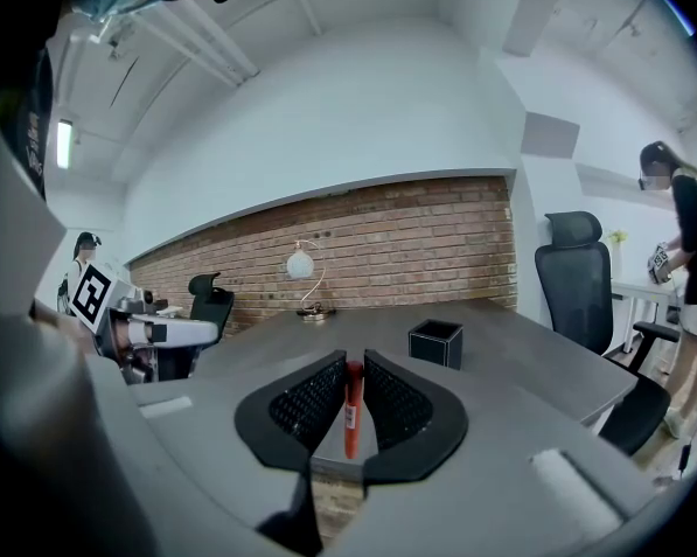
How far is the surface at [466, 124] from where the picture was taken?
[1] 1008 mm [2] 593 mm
2
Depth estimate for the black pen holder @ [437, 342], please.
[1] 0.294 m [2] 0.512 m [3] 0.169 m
1
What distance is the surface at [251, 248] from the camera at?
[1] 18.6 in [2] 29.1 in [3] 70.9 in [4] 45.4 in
4
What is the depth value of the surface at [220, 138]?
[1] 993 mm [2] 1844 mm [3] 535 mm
1
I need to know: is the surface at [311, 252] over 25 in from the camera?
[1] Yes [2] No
1
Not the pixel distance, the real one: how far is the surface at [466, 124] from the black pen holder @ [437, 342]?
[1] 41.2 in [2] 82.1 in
1
